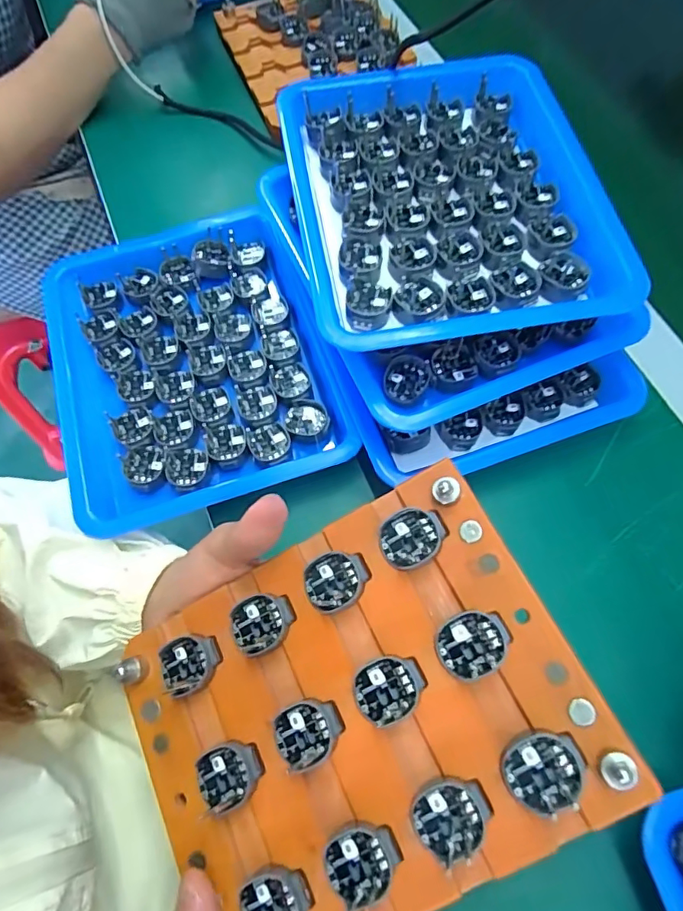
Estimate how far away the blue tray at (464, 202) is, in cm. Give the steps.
Edge pixels: (299, 226), (602, 184)
True size ≈ 18.4 cm
Size in the image = √((602 - 299)² + (226 - 184)²) = 306 px
Focal length ≈ 520 px
Depth = focal length · true size / size in the image = 520 · 18.4 / 306 = 31.3 cm
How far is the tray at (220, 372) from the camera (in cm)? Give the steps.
Edge pixels: (63, 456), (342, 374)
True size ≈ 19.2 cm
Size in the image = √((342 - 63)² + (456 - 374)²) = 291 px
Depth = focal length · true size / size in the image = 520 · 19.2 / 291 = 34.3 cm
